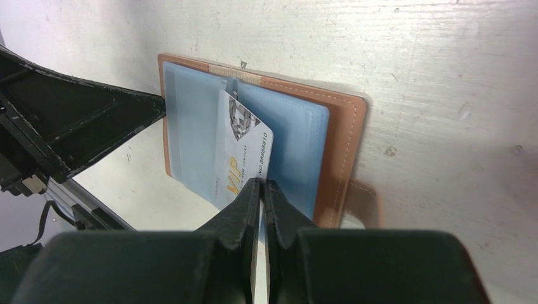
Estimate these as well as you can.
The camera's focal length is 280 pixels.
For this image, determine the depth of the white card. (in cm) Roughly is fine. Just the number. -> 15
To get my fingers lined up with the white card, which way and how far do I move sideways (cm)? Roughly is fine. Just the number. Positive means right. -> -1
